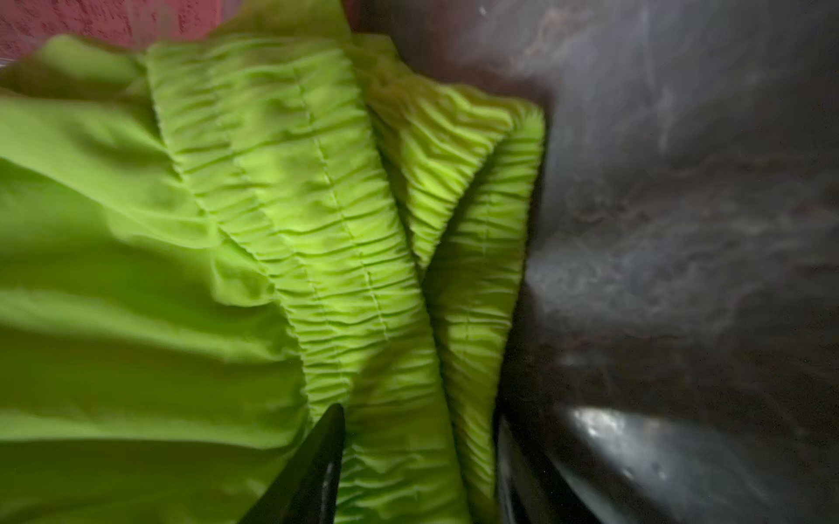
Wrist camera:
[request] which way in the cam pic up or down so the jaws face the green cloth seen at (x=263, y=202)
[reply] Up.
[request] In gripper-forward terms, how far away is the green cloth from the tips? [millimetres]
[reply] Around 15 millimeters to go.
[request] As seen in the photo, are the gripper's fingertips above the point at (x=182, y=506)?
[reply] Yes.
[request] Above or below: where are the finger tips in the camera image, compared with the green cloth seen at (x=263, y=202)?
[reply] The finger tips appear below the green cloth seen at (x=263, y=202) in the camera image.
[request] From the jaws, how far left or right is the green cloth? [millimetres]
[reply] That's 39 millimeters left.
